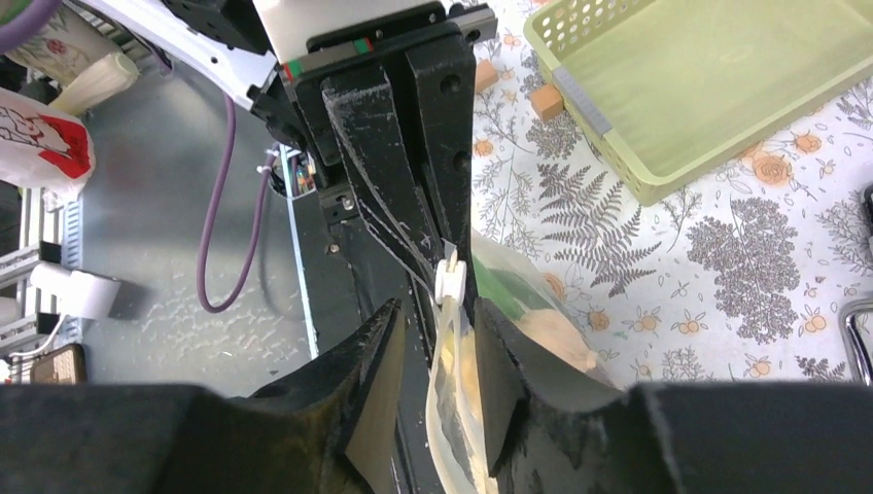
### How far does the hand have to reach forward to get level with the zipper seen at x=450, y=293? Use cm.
2.4 centimeters

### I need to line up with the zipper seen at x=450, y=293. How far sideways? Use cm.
right by 0.5 centimeters

